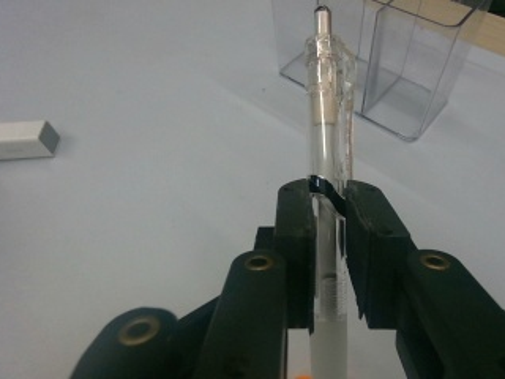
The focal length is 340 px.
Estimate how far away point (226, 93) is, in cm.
27.5
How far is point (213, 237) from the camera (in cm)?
20.3
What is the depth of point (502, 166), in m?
0.226
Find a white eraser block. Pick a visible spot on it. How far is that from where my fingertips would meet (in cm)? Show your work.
Where the fingertips would meet: pixel (324, 209), depth ≈ 11.2 cm
White eraser block: pixel (10, 139), depth ≈ 22.7 cm
Forward = object depth - fingertip depth = 22.7 - 11.2 = 11.5 cm
Right of the fingertips ≈ -20.0 cm
Down from the fingertips ≈ -3.9 cm
Distance = √(forward² + right² + down²) = √(11.5² + (-20.0)² + (-3.9)²) = 23.4 cm
